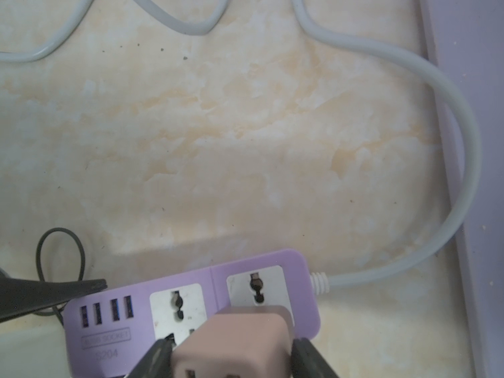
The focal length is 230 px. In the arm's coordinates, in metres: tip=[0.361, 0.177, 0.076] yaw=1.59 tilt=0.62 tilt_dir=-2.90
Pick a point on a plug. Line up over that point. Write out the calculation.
Plug: pixel (237, 333)
Where the gripper would land: (233, 334)
Offset right in the picture ≈ 0.003 m
Offset up in the picture ≈ 0.004 m
Picture right, in the arm's axes = (cos(yaw), sin(yaw)) = (cos(1.59), sin(1.59)) = (-0.019, 1.000)
Picture up, in the arm's axes = (-sin(yaw), cos(yaw)) = (-1.000, -0.019)
Move = offset right × picture right + offset up × picture up = 0.003 × (-0.019, 1.000) + 0.004 × (-1.000, -0.019) = (-0.004, 0.003) m
Target = tip + move = (0.361, 0.177) + (-0.004, 0.003) = (0.357, 0.180) m
Distance to move = √((-0.004)² + 0.003²) = 0.005 m
Lined up to begin with (within 0.02 m)? 0.005 < 0.02, so yes
